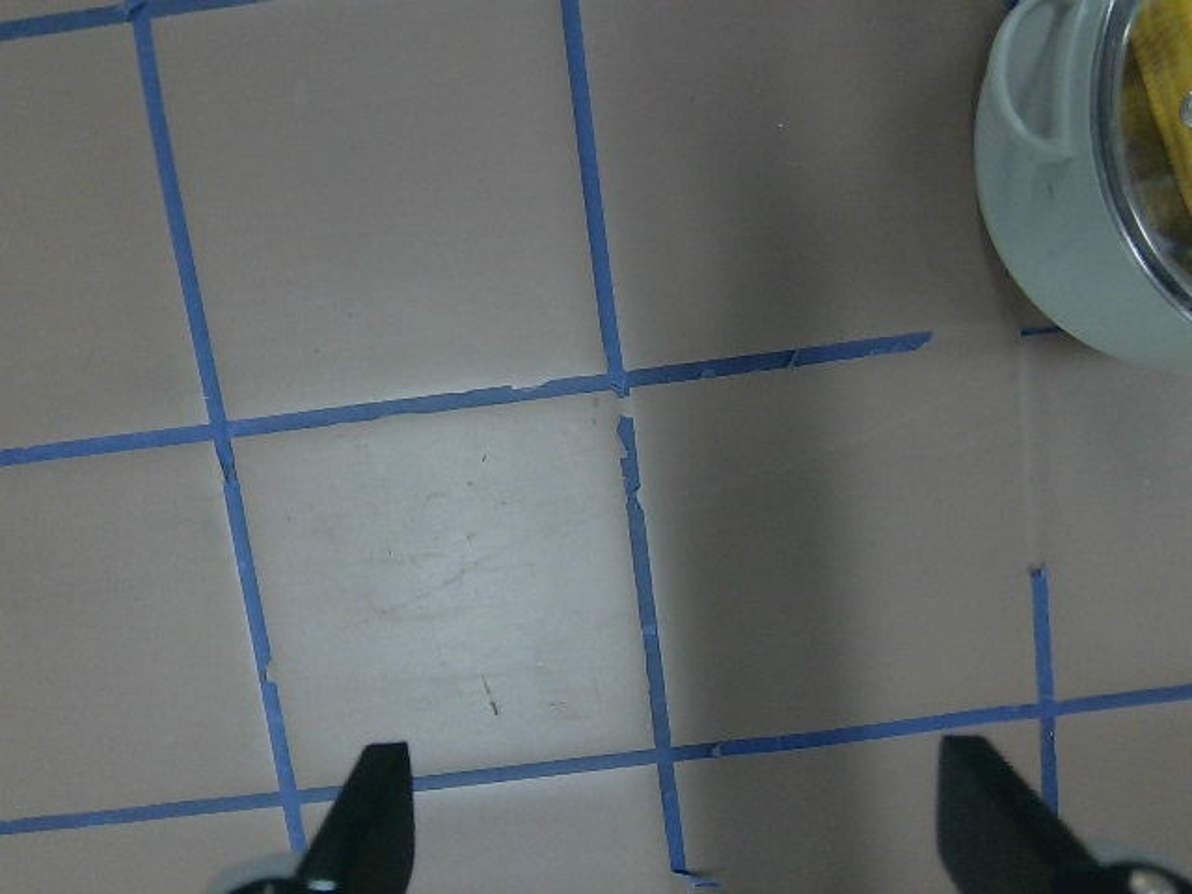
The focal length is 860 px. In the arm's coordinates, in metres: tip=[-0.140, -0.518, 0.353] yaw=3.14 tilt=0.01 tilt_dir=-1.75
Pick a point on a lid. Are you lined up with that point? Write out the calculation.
Lid: pixel (1144, 69)
Going straight down, the gripper lands at: (626, 483)
Offset right in the image ≈ 0.249 m
Offset up in the image ≈ 0.204 m
Image right, in the arm's axes = (cos(yaw), sin(yaw)) = (cos(3.14), sin(3.14)) = (-1.000, 0.002)
Image up, in the arm's axes = (-sin(yaw), cos(yaw)) = (-0.002, -1.000)
Move = offset right * image right + offset up * image up = 0.249 * (-1.000, 0.002) + 0.204 * (-0.002, -1.000) = (-0.249, -0.204) m
New position = tip + move = (-0.140, -0.518) + (-0.249, -0.204) = (-0.389, -0.722) m
Distance to move = sqrt((-0.249)^2 + (-0.204)^2) = 0.322 m
Lined up (within 0.02 m)? 0.322 >= 0.02, so no
